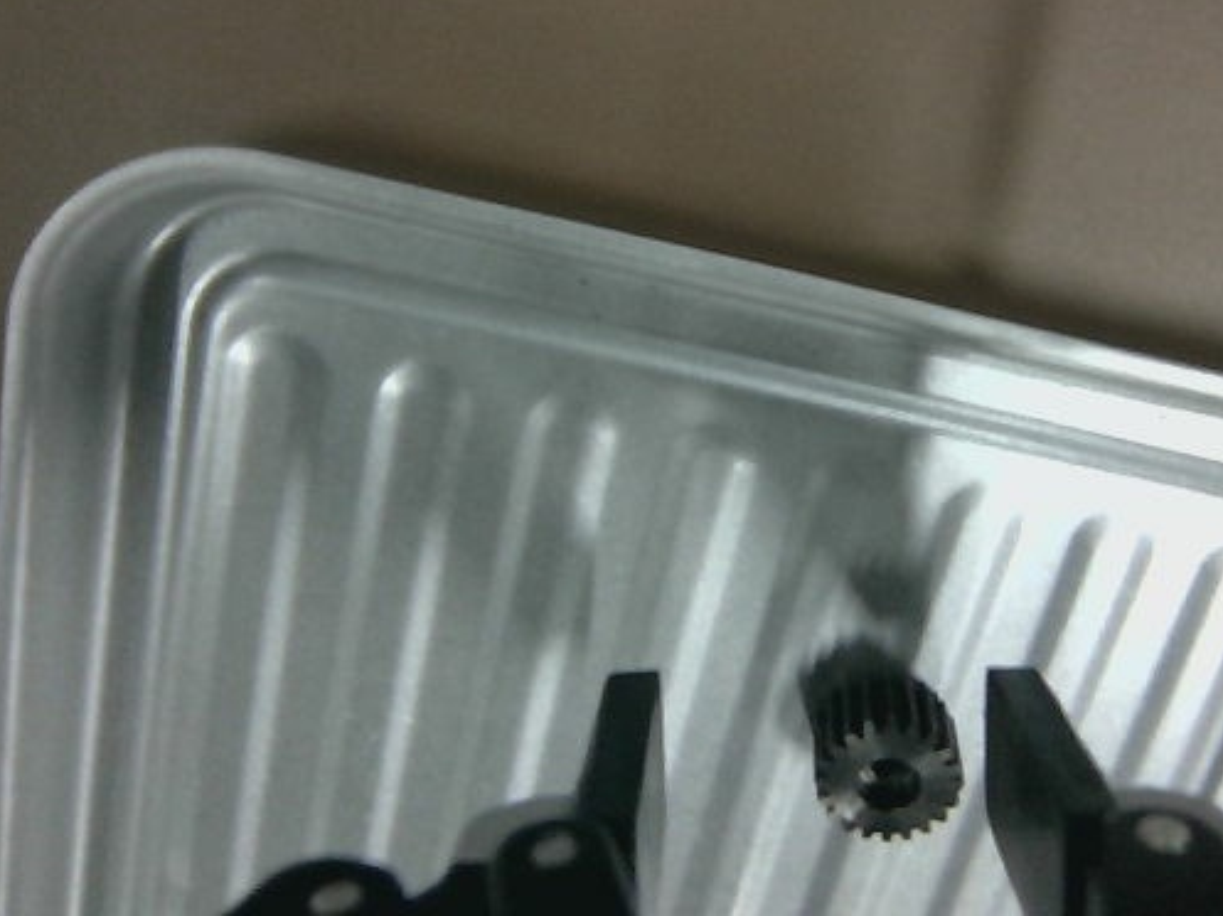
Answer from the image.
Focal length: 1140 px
> Would a 4 centimetres slot accommodate the small dark toothed gear widthwise? (Y/N)
Y.
